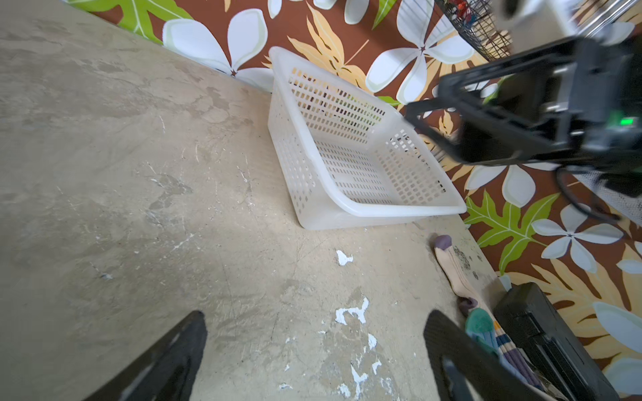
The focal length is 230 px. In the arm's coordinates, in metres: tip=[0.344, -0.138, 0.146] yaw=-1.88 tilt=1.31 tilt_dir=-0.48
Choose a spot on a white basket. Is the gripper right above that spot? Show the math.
White basket: at (364, 174)
Spot straight below the gripper: (225, 376)
Error right in the picture ≈ 0.188 m
Error up in the picture ≈ 0.333 m
Picture right, in the arm's axes = (cos(yaw), sin(yaw)) = (cos(-1.88), sin(-1.88)) = (-0.304, -0.953)
Picture up, in the arm's axes = (-sin(yaw), cos(yaw)) = (0.953, -0.304)
Move = error right · picture right + error up · picture up = 0.188 · (-0.304, -0.953) + 0.333 · (0.953, -0.304) = (0.260, -0.280) m
Target = tip + move = (0.344, -0.138) + (0.260, -0.280) = (0.604, -0.418) m
Length of the move = √(0.260² + (-0.280)²) = 0.382 m
Lined up (within 0.02 m)? 0.382 ≥ 0.02, so no
